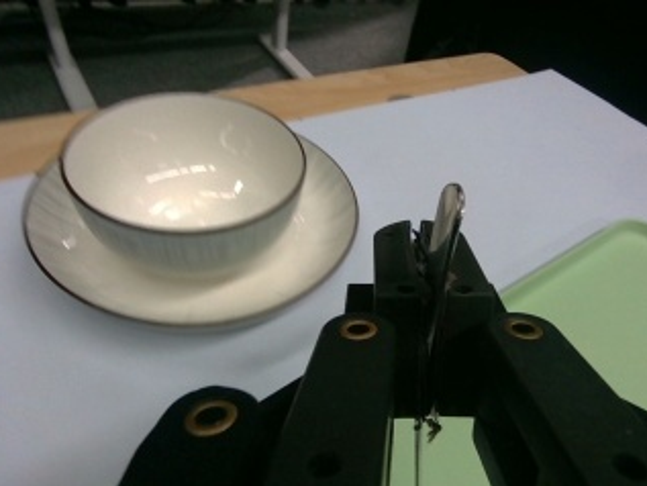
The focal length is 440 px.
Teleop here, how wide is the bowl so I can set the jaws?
10.8cm.

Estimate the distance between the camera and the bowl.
25.6cm.

